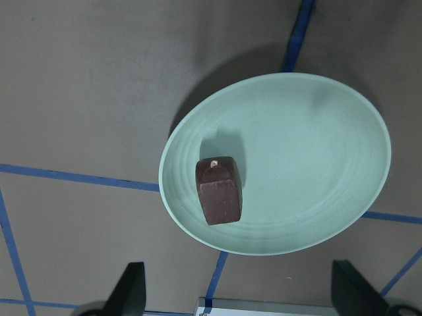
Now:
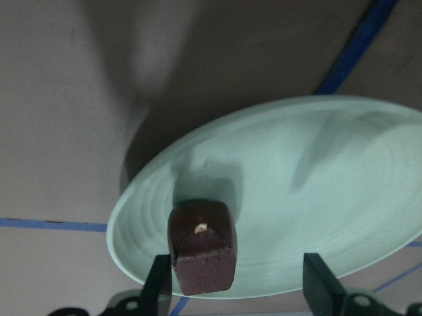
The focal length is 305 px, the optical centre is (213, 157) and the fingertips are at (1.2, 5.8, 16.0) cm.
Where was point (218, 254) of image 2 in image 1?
[225, 181]
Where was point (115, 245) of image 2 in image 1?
[164, 187]
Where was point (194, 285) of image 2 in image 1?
[213, 211]
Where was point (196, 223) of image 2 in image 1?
[211, 160]
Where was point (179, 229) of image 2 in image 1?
[202, 168]
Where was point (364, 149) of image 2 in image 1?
[323, 119]
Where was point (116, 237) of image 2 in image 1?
[164, 180]
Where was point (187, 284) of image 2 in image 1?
[208, 210]
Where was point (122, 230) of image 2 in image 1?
[168, 177]
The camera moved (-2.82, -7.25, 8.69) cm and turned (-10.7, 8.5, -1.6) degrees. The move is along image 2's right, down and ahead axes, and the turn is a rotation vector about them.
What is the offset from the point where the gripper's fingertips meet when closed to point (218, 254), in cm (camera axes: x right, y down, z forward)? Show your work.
Match in image 1: (225, 181)
Lens distortion: small
Without the rotation = (225, 181) rotated by (10.7, -8.5, 1.6) degrees = (180, 123)
Disparity in y = 123 - 254 = -131 px
Pixels from centre = 123 - 157 = -34 px
Depth = (focal length × move down - pixels from centre × move ahead) / disparity = (305 × (-7.25) - (-34) × 8.69) / (-131) = (-2211.25 - (-295.46)) / (-131) = -1915.79 / (-131) = 14.6 cm
Right of the camera = (x - centre x) × depth / focal length = (218 - 213) × 14.6 / 305 = 0.2 cm
Down from the camera = (y - centre y) × depth / focal length = (254 - 157) × 14.6 / 305 = 4.6 cm
From the fingertips = (right, down, depth) - fingertips = (0.2, 4.6, 14.6) - (1.2, 5.8, 16.0) = (-1.0, -1.2, -1.4) cm
Would closing now pinch that exact spot? maybe
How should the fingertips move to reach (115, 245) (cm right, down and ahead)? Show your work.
Match in image 1: (164, 187)
Lens distortion: small
Without the rotation = (164, 187) rotated by (10.7, -8.5, 1.6) degrees = (116, 128)
Disparity in y = 128 - 245 = -117 px
Pixels from centre = 128 - 157 = -29 px
Depth = (focal length × move down - pixels from centre × move ahead) / disparity = (305 × (-7.25) - (-29) × 8.69) / (-117) = (-2211.25 - (-252.01)) / (-117) = -1959.24 / (-117) = 16.7 cm
Right of the camera = (x - centre x) × depth / focal length = (115 - 213) × 16.7 / 305 = -5.4 cm
Down from the camera = (y - centre y) × depth / focal length = (245 - 157) × 16.7 / 305 = 4.8 cm
From the fingertips = (right, down, depth) - fingertips = (-5.4, 4.8, 16.7) - (1.2, 5.8, 16.0) = (-6.6, -1.0, 0.7) cm
Would closing now pinch that exact spot? no
